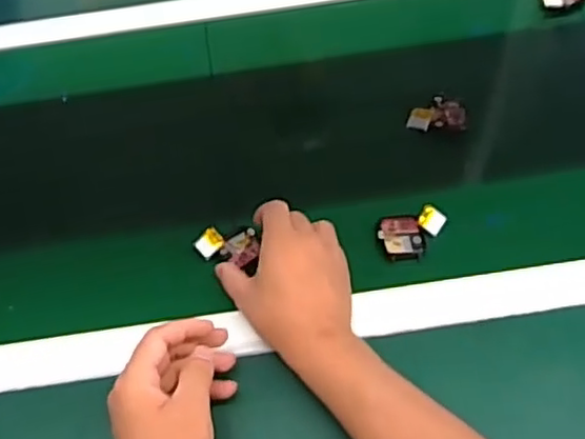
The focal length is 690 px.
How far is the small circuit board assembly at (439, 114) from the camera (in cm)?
67.3
